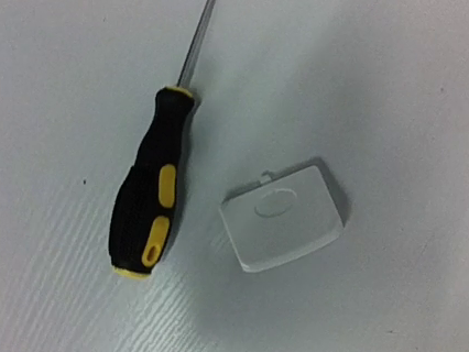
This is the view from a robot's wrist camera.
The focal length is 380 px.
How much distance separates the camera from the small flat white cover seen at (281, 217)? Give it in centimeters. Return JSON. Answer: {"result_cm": 16.8}
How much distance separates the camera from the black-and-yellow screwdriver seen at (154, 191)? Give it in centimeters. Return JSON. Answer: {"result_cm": 15.1}
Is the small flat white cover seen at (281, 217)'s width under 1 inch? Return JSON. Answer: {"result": false}
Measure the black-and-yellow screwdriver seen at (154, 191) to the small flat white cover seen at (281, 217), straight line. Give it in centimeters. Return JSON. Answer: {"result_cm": 5.7}
